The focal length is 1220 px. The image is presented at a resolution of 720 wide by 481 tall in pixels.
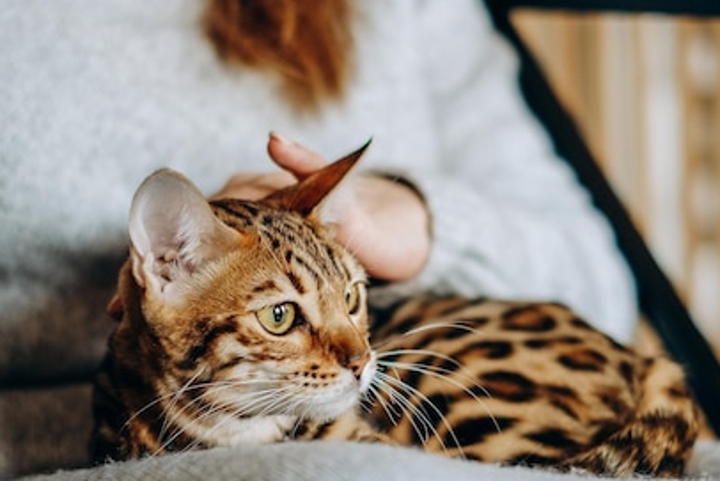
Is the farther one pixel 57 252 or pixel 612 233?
pixel 612 233

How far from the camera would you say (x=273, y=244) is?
2.85ft

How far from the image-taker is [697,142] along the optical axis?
1870mm

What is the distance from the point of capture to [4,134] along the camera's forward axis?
0.94m

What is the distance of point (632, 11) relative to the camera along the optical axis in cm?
114

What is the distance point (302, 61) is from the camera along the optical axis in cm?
108

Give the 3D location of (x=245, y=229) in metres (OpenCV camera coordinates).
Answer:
(-0.08, -0.01, 0.86)

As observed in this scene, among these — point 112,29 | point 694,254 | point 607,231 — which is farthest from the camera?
point 694,254

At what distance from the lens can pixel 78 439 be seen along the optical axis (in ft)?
3.24

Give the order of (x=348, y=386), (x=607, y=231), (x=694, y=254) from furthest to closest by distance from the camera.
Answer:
(x=694, y=254), (x=607, y=231), (x=348, y=386)

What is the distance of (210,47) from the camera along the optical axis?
42.3 inches

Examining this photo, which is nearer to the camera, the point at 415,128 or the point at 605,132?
the point at 415,128

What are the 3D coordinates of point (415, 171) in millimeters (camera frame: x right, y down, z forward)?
(50, -61, 1088)

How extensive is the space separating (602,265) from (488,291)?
16 centimetres

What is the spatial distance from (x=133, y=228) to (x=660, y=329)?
58cm

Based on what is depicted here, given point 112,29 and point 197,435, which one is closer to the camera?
point 197,435

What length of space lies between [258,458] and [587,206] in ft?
2.27

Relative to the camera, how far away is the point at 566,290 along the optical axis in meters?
1.18

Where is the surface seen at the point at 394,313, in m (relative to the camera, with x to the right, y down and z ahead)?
(0.03, 0.06, 1.05)

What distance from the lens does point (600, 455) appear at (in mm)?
792

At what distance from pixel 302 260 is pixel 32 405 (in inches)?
10.6

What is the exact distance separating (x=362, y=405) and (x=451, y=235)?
0.18 meters

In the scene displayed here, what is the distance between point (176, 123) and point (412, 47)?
0.29 meters
